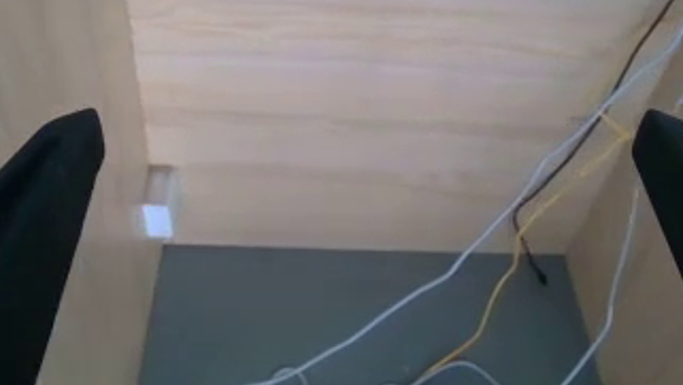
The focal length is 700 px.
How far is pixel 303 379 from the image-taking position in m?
1.083

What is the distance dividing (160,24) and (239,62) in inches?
4.39

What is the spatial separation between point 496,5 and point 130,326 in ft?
2.113

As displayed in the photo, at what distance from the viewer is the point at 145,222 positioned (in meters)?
1.025

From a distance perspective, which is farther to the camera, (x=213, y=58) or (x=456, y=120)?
(x=456, y=120)

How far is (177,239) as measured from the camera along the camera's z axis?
1180mm

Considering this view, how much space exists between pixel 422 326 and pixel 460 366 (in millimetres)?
85

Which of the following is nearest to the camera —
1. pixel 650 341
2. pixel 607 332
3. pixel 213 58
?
pixel 213 58

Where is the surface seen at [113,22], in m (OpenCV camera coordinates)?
(-0.257, -0.192, 0.791)

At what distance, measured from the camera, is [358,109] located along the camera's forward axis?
0.996m

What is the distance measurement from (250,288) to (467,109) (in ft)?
1.485

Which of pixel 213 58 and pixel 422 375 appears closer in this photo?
pixel 213 58

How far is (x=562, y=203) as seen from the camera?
3.792 ft

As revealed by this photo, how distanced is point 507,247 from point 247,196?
45.5cm

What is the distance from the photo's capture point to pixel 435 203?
1.151 meters

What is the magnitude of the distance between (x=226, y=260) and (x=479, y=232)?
1.398 ft

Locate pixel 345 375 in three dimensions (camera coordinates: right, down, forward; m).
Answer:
(0.007, 0.277, 1.093)

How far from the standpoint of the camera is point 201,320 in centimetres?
111.9

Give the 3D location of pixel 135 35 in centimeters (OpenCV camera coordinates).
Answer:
(-25.8, -19.7, 88.0)

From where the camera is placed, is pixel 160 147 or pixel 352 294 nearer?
pixel 160 147

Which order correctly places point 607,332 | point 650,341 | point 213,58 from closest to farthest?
point 213,58 < point 650,341 < point 607,332

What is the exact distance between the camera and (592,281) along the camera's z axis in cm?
115.9

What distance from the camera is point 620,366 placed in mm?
1078
